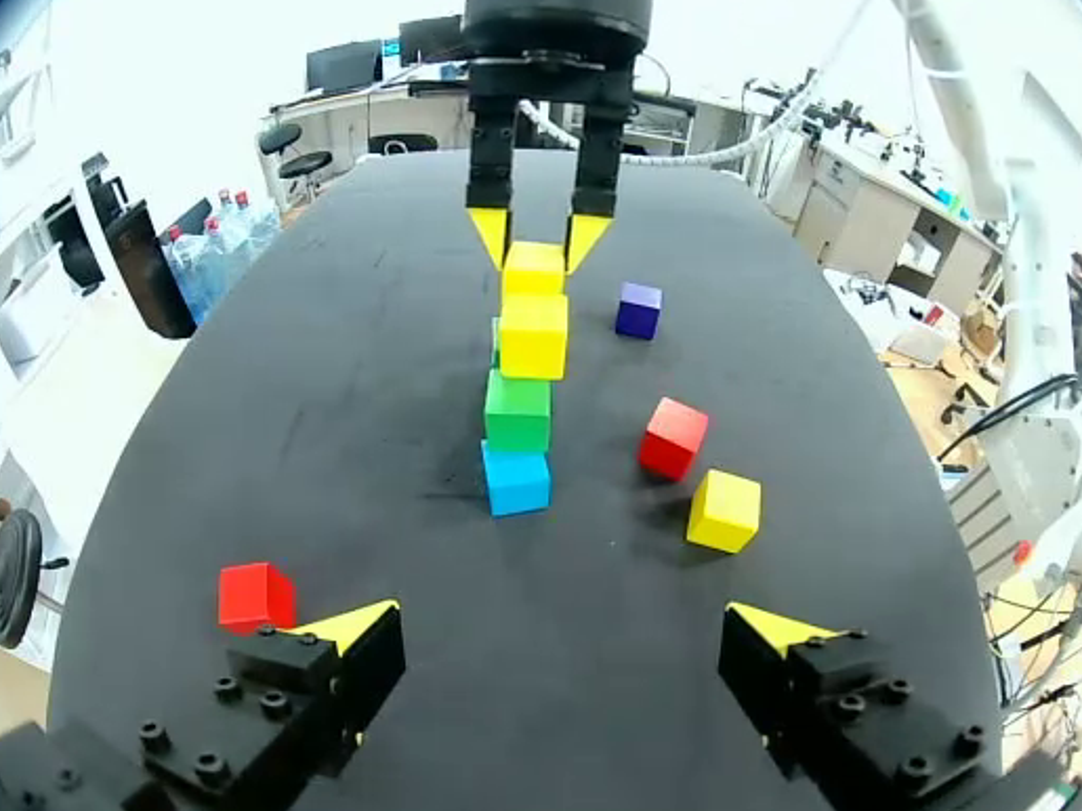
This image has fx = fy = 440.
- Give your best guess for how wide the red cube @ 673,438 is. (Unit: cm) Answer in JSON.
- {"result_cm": 3.0}
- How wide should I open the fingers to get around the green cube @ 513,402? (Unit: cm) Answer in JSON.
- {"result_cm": 2.9}
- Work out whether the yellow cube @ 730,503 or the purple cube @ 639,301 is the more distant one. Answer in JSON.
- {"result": "purple cube"}
